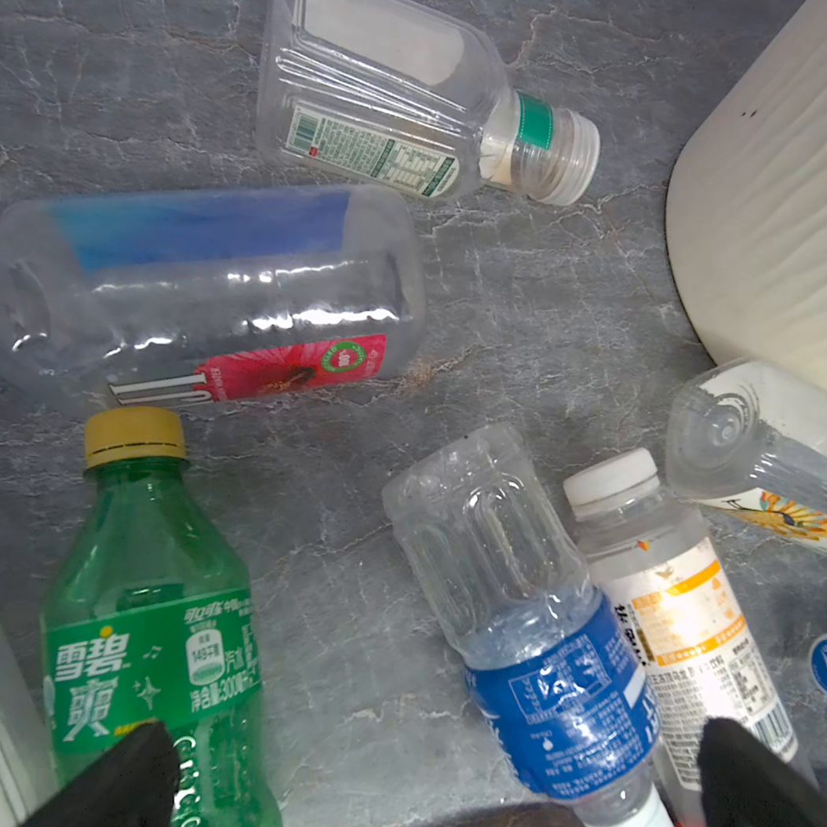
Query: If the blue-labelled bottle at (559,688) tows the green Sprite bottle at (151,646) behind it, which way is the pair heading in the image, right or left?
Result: right
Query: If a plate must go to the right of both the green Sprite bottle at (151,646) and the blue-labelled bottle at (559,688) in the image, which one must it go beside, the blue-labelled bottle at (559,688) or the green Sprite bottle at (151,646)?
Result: the blue-labelled bottle
